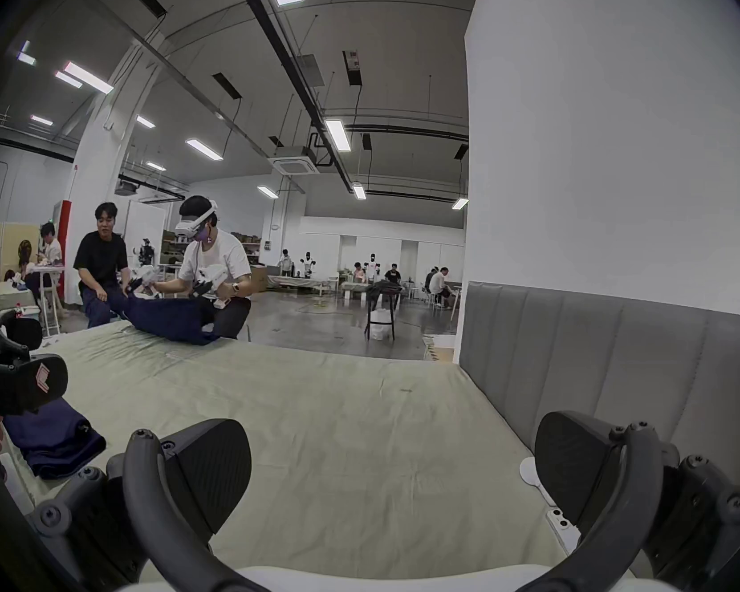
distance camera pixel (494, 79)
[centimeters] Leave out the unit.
94.6
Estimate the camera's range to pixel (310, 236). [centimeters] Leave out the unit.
801.1
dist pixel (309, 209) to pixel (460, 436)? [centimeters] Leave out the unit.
856.9
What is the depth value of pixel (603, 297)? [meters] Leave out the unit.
0.317
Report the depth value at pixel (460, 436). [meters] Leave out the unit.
0.540
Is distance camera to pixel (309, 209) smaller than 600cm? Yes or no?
no
